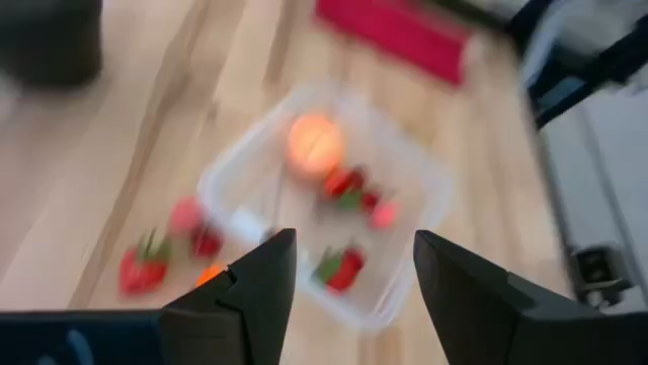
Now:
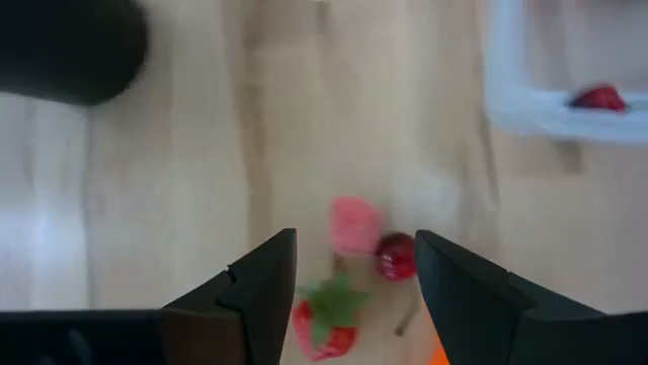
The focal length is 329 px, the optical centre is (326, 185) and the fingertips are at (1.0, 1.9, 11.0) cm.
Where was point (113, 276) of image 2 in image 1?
out of view
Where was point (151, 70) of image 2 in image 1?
[94, 85]
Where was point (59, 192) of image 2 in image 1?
out of view
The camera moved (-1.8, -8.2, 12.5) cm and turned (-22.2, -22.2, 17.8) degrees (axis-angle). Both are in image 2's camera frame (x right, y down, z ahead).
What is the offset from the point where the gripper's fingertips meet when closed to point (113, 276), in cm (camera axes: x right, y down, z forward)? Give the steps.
Same point in image 1: out of view, so can't triangulate
Depth by eye ~ 20.2 cm
Right of the camera = (x - centre x) * depth / focal length = (113 - 326) * 20.2 / 329 = -13.1 cm
Down from the camera = (y - centre y) * depth / focal length = (276 - 185) * 20.2 / 329 = 5.6 cm
Offset = (right, down, depth) - fingertips = (-13.1, 5.6, 20.2) - (1.0, 1.9, 11.0) = (-14.1, 3.7, 9.2) cm
Would closing now pinch that exact spot? no
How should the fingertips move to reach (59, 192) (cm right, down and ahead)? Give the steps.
Same point in image 1: out of view, so can't triangulate
Depth by eye ~ 21.4 cm
Right of the camera ~ -17.7 cm
Down from the camera ~ 0.4 cm
Offset = (right, down, depth) - fingertips = (-17.7, 0.4, 21.4) - (1.0, 1.9, 11.0) = (-18.7, -1.5, 10.4) cm
Would closing now pinch that exact spot? no
